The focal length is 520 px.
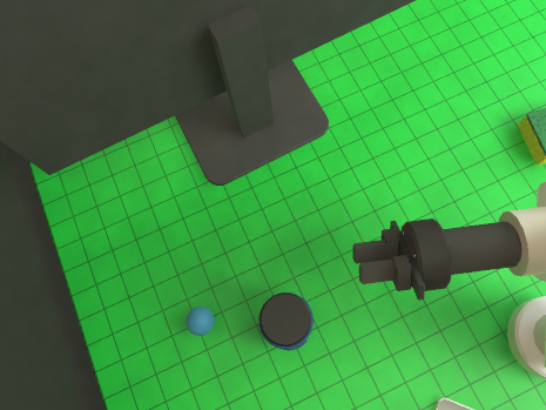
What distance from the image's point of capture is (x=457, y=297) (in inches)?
29.48

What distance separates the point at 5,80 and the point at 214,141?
36.2 cm

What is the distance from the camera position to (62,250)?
31.57 inches

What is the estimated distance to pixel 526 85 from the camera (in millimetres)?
836

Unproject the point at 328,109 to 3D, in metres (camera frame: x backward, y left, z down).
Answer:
(-0.844, -0.091, -0.158)

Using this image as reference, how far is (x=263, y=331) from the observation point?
2.029 feet

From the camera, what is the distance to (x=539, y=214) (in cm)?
48.4

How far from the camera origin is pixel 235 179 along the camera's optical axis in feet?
2.669

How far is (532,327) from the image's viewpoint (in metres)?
0.698

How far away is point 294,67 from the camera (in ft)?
2.815

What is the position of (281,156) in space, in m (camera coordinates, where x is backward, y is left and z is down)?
(-0.823, -0.013, -0.078)

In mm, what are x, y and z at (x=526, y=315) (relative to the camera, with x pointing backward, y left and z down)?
(-703, -344, 149)

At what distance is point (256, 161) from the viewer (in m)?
0.814
